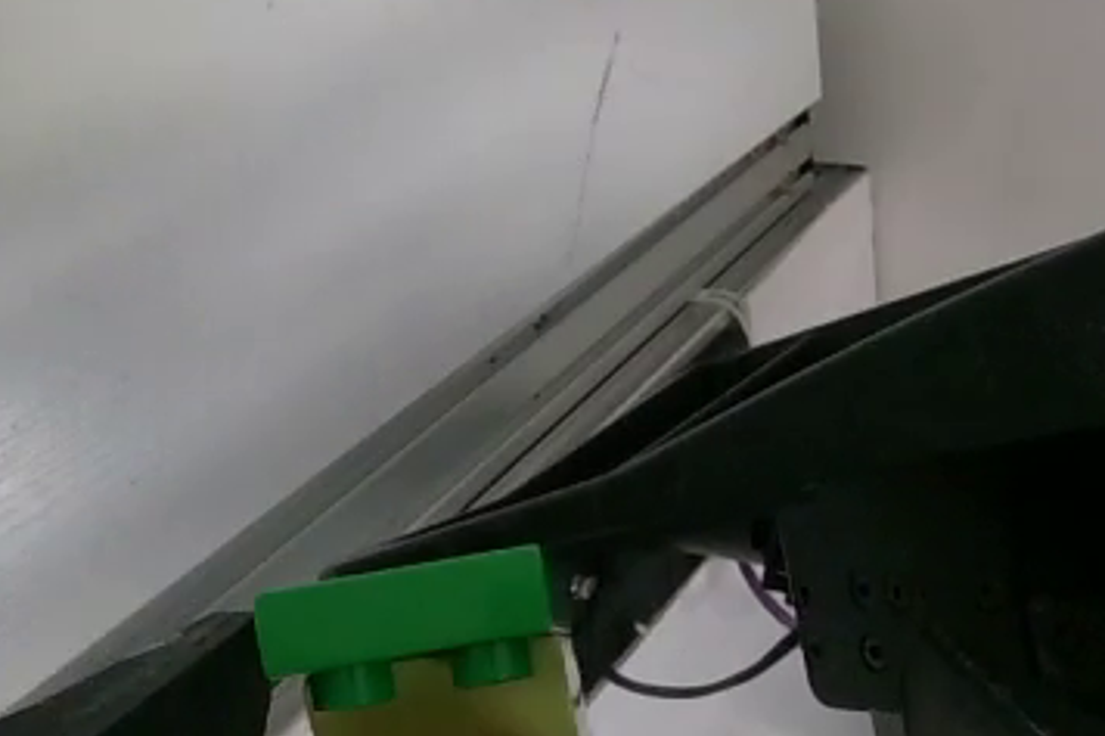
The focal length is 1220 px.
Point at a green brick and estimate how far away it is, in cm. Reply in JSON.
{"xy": [451, 607], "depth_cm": 13.3}
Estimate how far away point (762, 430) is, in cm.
14.4
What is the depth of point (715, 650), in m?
0.681
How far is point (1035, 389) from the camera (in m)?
0.131
